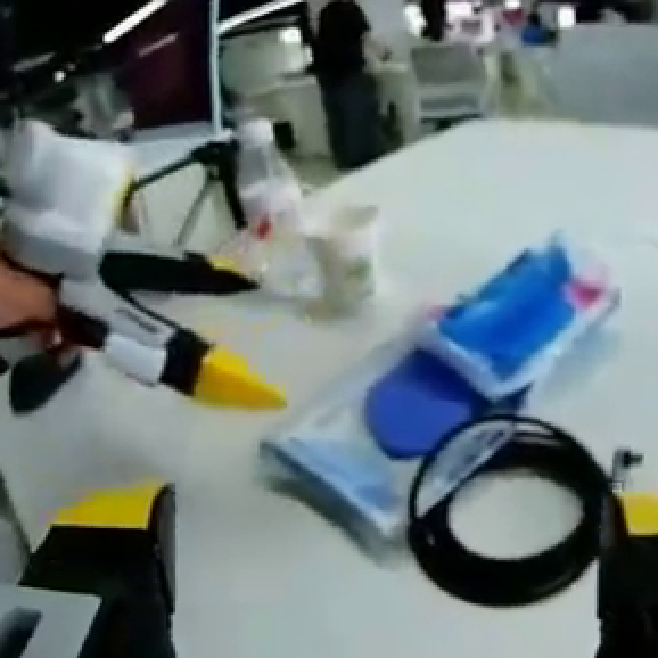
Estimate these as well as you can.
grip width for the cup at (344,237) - 5.4 cm
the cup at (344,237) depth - 40.4 cm
